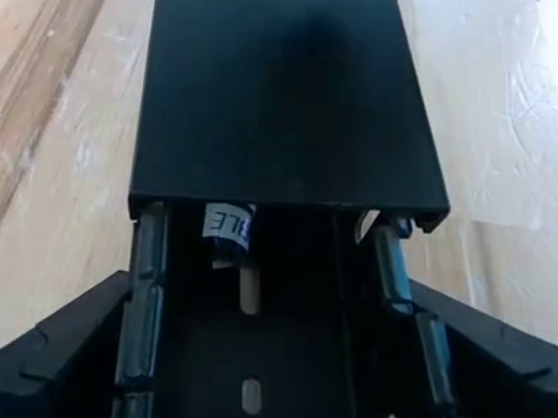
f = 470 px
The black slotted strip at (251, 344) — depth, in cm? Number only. 9.1
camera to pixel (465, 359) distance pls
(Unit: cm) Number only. 7.6
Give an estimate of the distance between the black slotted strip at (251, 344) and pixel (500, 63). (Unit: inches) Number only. 5.3
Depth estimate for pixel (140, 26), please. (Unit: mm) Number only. 154
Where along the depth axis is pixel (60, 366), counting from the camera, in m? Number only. 0.060
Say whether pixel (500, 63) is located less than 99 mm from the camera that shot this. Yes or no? No
